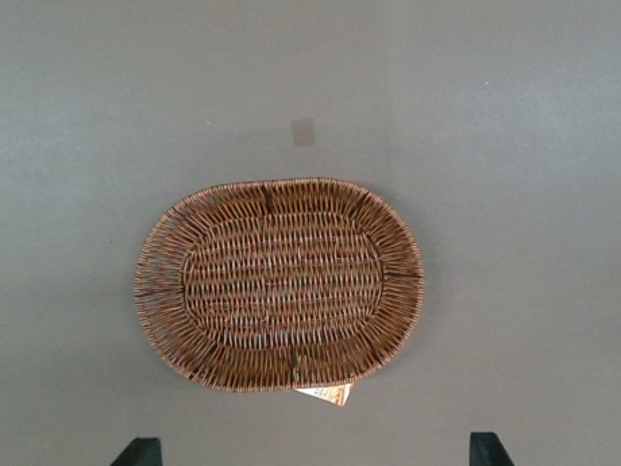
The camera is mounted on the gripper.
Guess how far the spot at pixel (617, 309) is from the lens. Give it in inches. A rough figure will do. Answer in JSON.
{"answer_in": 23}
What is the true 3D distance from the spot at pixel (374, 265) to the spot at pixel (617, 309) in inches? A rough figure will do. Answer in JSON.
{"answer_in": 11}
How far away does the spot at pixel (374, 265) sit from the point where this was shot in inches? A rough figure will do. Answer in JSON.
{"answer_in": 23}
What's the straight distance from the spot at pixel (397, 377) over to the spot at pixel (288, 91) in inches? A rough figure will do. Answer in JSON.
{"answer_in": 14}
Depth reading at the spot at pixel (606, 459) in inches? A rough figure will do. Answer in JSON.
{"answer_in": 23}
